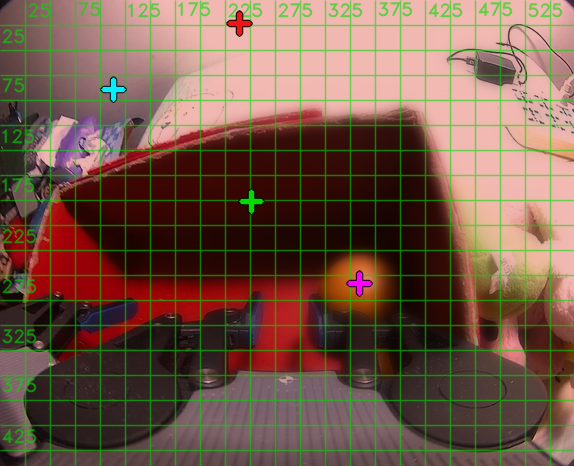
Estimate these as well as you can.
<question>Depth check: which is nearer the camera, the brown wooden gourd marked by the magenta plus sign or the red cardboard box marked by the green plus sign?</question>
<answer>The brown wooden gourd</answer>
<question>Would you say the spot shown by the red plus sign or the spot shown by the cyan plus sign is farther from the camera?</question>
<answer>The spot shown by the cyan plus sign</answer>
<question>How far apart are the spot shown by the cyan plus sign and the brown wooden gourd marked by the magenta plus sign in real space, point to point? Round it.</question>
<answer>Roughly 70 cm</answer>
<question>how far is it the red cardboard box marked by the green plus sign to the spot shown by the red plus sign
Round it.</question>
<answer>Roughly 42 cm</answer>
